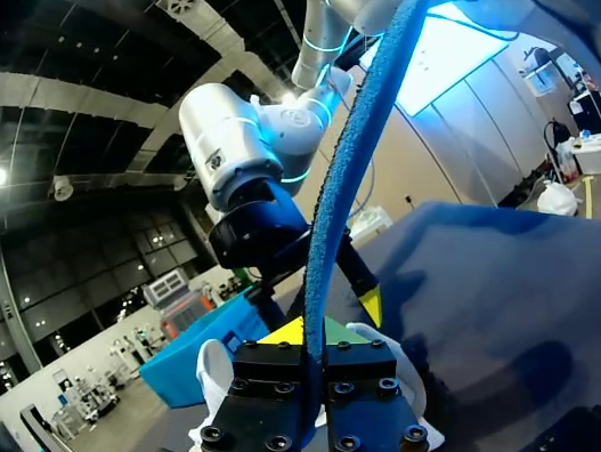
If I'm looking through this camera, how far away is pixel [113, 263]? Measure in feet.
19.3

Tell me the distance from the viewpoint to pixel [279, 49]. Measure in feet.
14.5

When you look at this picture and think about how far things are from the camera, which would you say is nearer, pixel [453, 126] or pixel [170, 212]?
pixel [453, 126]

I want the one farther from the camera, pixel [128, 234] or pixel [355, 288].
pixel [128, 234]

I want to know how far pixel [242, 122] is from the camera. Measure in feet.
0.9

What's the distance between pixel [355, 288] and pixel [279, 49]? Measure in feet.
19.3

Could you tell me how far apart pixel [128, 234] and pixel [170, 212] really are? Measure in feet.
5.8

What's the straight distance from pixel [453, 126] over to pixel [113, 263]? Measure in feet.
28.3

